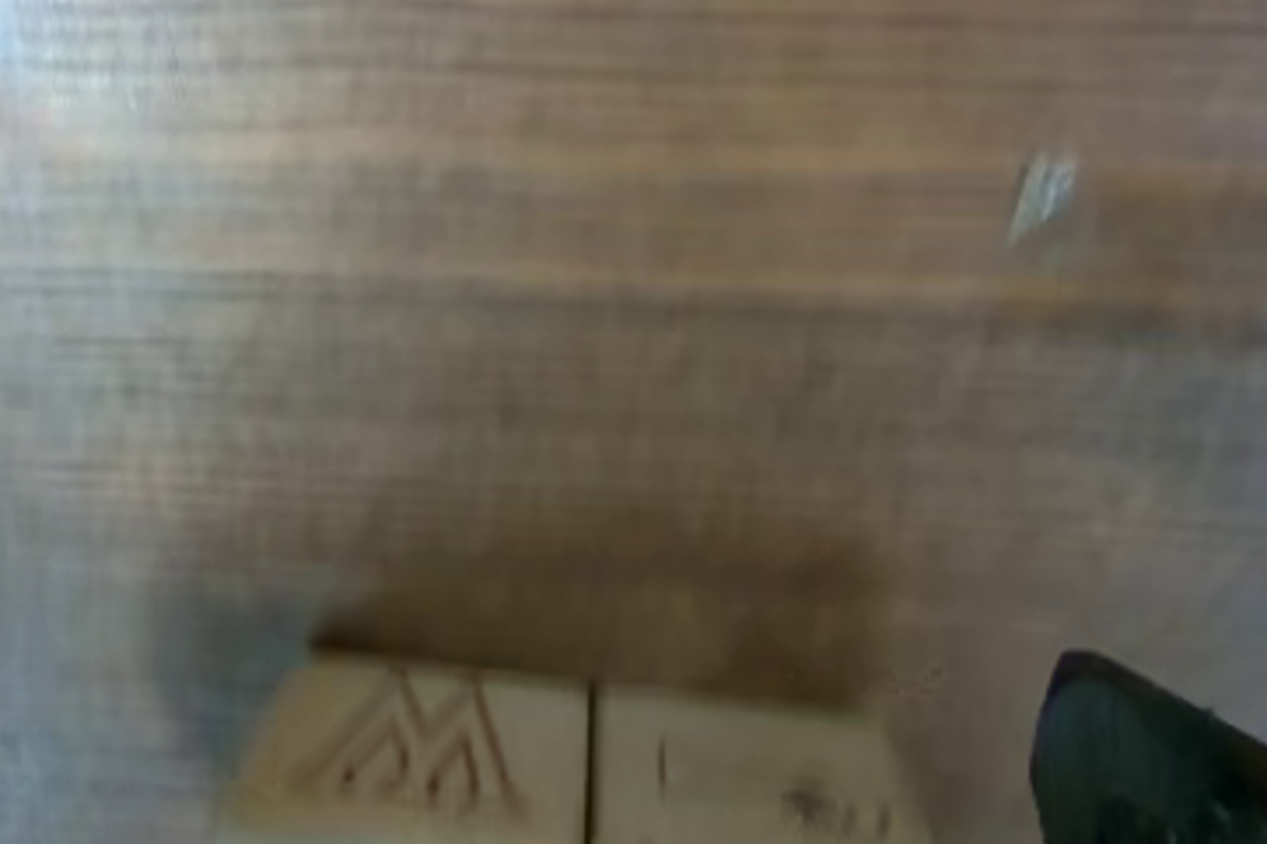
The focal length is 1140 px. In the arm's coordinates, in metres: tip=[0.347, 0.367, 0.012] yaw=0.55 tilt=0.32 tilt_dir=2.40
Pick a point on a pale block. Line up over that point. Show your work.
Pale block: pixel (404, 810)
Going straight down, the gripper lands at: (507, 605)
Offset right in the image ≈ -0.006 m
Offset up in the image ≈ -0.008 m
Image right, in the arm's axes = (cos(yaw), sin(yaw)) = (cos(0.55), sin(0.55)) = (0.853, 0.523)
Image up, in the arm's axes = (-sin(yaw), cos(yaw)) = (-0.523, 0.853)
Move = offset right × image right + offset up × image up = -0.006 × (0.853, 0.523) + (-0.008) × (-0.523, 0.853) = (-0.001, -0.010) m
Target = tip + move = (0.347, 0.367) + (-0.001, -0.010) = (0.346, 0.357) m
Length of the move = √((-0.001)² + (-0.010)²) = 0.010 m
Already lined up (within 0.02 m)? 0.010 < 0.02, so yes
